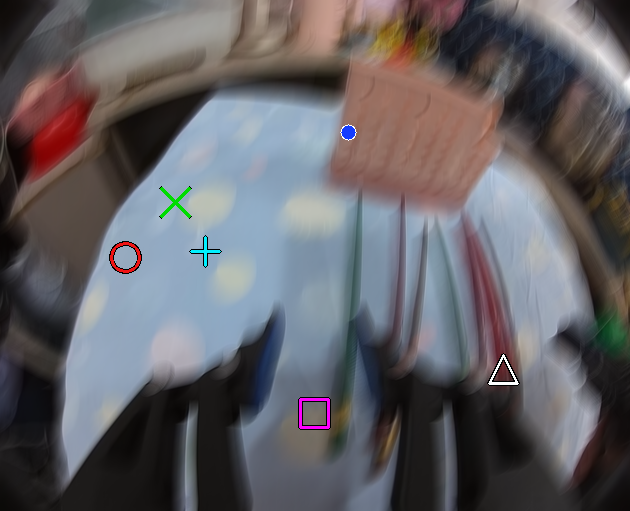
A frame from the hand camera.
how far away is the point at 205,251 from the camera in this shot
Approx. 20.3 cm.

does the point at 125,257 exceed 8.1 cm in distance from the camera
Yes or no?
Yes.

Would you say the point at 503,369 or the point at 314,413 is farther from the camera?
The point at 503,369.

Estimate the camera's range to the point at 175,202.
Approx. 22.6 cm.

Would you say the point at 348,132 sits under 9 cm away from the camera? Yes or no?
No.

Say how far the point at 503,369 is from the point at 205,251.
Approx. 31.3 cm.

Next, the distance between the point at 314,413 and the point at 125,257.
Approx. 22.1 cm.

